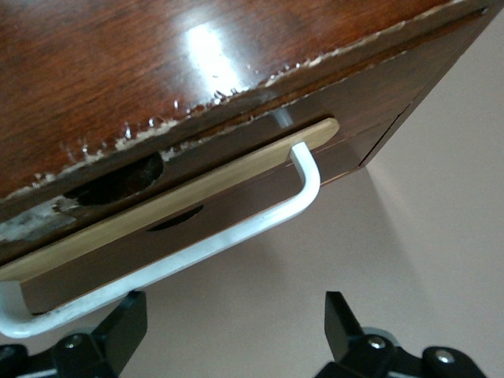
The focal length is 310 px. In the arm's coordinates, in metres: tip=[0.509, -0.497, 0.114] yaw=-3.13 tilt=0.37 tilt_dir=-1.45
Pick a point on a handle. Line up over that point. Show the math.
Handle: at (236, 236)
Going straight down, the gripper lands at: (250, 296)
Gap right in the image ≈ 0.005 m, ignoring height (the point only appears left of the landing spot because of the viewpoint)
Gap up in the image ≈ 0.034 m
Image right, in the arm's axes = (cos(yaw), sin(yaw)) = (cos(-3.13), sin(-3.13)) = (-1.000, -0.012)
Image up, in the arm's axes = (-sin(yaw), cos(yaw)) = (0.012, -1.000)
Move = gap right · image right + gap up · image up = 0.005 · (-1.000, -0.012) + 0.034 · (0.012, -1.000) = (-0.005, -0.034) m
New position = tip + move = (0.509, -0.497) + (-0.005, -0.034) = (0.504, -0.531) m
Length of the move = √((-0.005)² + (-0.034)²) = 0.034 m
Lined up to begin with (within 0.02 m)? 0.034 ≥ 0.02, so no
